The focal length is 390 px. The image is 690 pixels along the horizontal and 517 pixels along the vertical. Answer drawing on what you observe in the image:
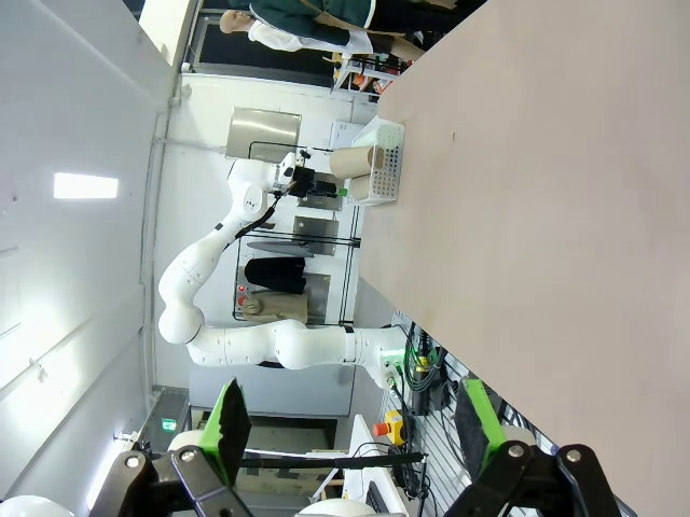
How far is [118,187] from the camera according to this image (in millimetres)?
2831

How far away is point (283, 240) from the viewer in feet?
14.233

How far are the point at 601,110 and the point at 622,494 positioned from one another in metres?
0.363

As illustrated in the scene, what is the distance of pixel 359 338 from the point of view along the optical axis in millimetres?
1088

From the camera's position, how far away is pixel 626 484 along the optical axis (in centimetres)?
23.5

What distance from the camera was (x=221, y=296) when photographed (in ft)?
13.929

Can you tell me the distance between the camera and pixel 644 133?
25.6 centimetres

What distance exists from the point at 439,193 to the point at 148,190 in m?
3.680

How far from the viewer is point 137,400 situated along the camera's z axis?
3714 mm

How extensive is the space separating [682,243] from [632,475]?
0.639 feet

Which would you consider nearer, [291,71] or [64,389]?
[64,389]

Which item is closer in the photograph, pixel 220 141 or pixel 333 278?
pixel 220 141

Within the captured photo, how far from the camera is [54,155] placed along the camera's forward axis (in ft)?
5.821

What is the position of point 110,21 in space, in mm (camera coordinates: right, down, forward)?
(-1626, -1727, 1922)

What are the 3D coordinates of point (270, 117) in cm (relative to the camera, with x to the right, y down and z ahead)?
(-84.4, -169.1, 400.6)

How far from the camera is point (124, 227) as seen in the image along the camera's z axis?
310.8 cm

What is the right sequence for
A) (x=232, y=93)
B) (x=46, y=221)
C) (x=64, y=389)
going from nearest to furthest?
1. (x=46, y=221)
2. (x=64, y=389)
3. (x=232, y=93)

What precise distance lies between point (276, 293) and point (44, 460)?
9.763ft

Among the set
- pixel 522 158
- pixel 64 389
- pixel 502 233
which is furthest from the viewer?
pixel 64 389

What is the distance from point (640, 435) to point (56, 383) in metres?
2.872

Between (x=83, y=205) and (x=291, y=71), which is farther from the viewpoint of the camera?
(x=291, y=71)

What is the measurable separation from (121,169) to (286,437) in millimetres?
4057

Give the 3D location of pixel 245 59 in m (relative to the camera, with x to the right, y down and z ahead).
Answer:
(-1.150, -2.402, 3.866)
